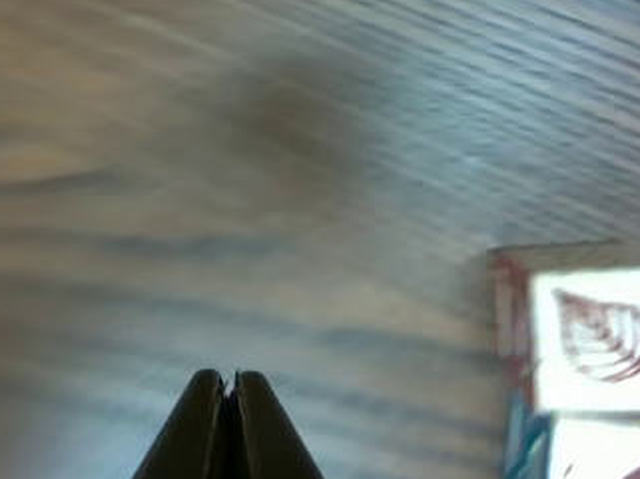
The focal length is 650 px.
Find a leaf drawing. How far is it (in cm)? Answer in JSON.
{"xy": [605, 330], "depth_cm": 12.8}
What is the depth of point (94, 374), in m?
0.177
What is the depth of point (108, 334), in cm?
17.6
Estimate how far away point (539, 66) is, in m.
0.156
